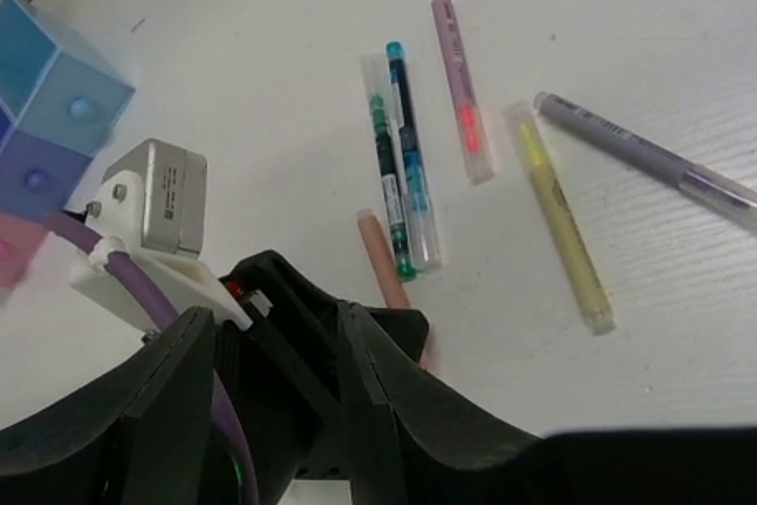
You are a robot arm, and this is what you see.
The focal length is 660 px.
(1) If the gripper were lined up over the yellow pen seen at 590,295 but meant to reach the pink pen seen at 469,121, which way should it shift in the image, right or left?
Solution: Left
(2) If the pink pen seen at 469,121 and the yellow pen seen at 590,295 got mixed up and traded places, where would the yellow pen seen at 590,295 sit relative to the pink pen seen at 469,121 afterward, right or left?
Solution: Left
